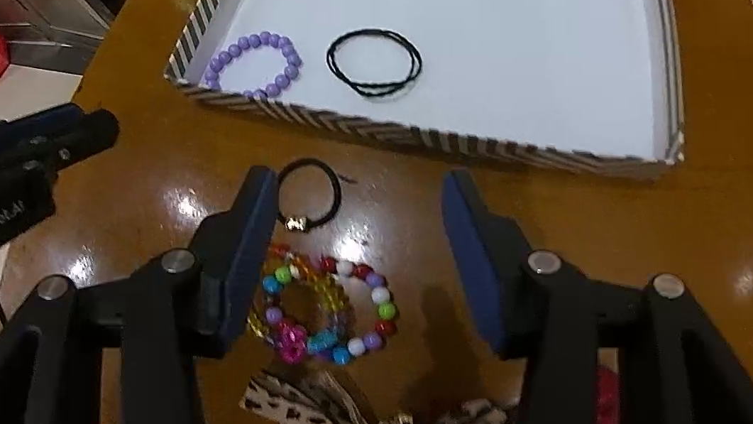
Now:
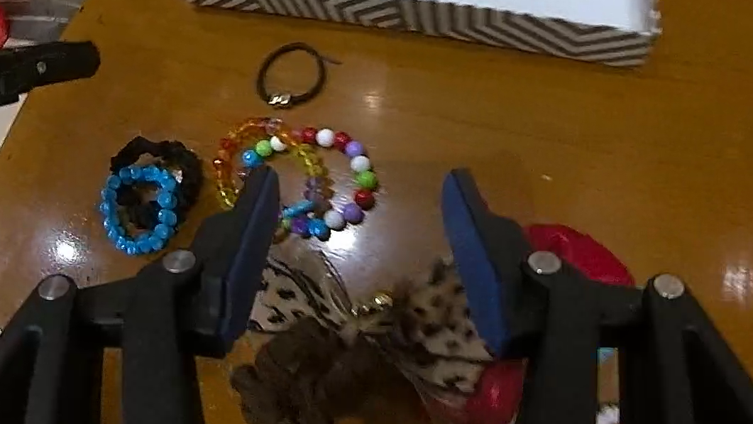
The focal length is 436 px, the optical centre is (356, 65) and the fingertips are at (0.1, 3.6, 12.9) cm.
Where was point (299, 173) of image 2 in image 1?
[321, 305]
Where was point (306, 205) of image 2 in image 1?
[329, 336]
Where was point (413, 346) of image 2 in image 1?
out of view
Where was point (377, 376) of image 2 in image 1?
out of view
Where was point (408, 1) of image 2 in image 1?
[426, 132]
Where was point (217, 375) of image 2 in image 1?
out of view
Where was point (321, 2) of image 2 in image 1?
[332, 122]
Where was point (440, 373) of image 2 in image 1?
out of view
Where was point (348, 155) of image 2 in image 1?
[368, 286]
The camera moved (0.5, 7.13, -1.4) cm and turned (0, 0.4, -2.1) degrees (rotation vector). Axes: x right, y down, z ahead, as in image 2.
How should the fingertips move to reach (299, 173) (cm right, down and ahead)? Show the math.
Match in image 1: (321, 305)
Lens distortion: too large to triangulate
Depth ≈ 23.1 cm
Right of the camera = (x - centre x) × depth / focal length = (299 - 356) × 23.1 / 436 = -3.0 cm
Down from the camera = (y - centre y) × depth / focal length = (173 - 65) × 23.1 / 436 = 5.7 cm
Offset = (right, down, depth) - fingertips = (-3.0, 5.7, 23.1) - (0.1, 3.6, 12.9) = (-3.1, 2.1, 10.2) cm
Between the fingers? no
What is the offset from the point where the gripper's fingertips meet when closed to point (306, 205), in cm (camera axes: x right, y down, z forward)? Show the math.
Match in image 1: (329, 336)
Lens distortion: too large to triangulate
Depth ≈ 20.9 cm
Right of the camera ≈ -2.5 cm
Down from the camera ≈ 7.0 cm
Offset = (right, down, depth) - fingertips = (-2.5, 7.0, 20.9) - (0.1, 3.6, 12.9) = (-2.6, 3.4, 8.0) cm
Between the fingers? no
